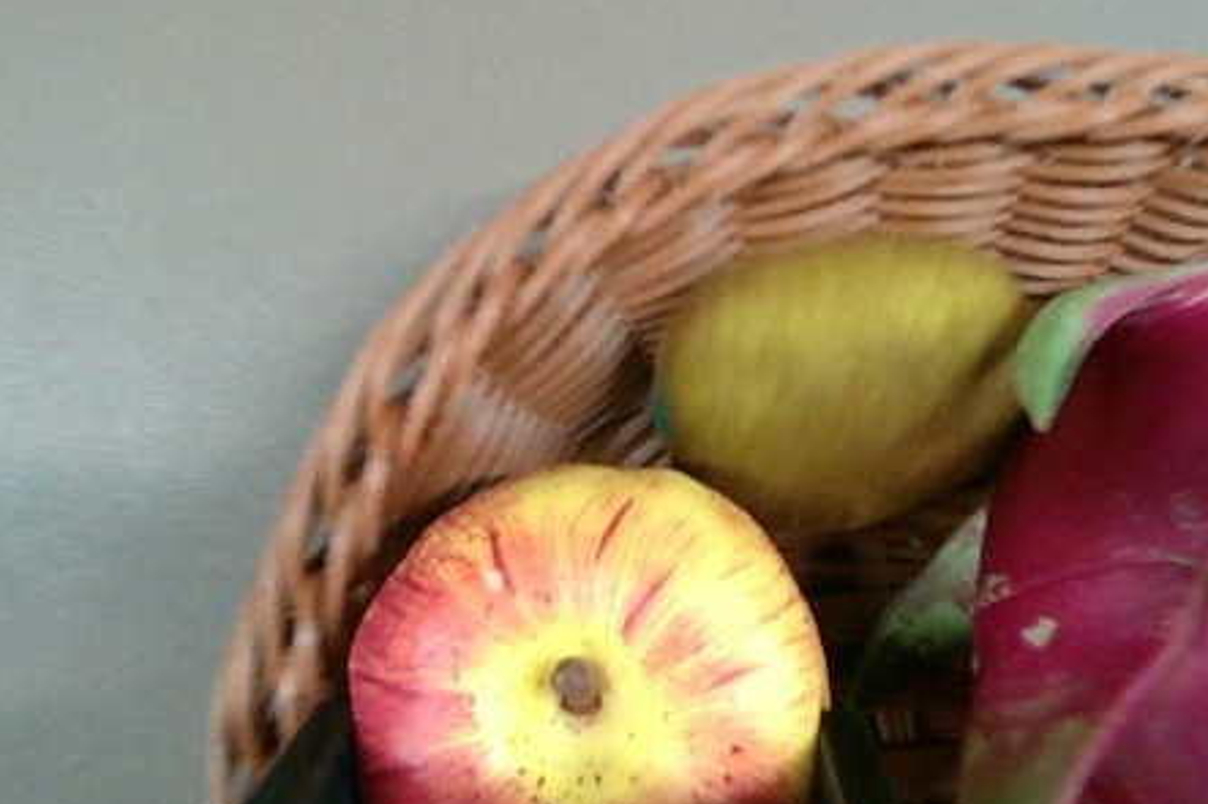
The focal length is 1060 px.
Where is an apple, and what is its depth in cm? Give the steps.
Position in the image: (587, 671)
Endpoints: (355, 720), (816, 720)
Apparent size = 816 - 355 = 461 px
Physical size ≈ 6.3 cm
Distance = focal length * physical size / apparent size = 1060 * 6.3 / 461 = 14.5 cm
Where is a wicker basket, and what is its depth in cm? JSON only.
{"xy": [1086, 164], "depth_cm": 18.4}
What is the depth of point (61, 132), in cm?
22.3
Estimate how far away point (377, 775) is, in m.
0.143
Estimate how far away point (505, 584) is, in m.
0.142
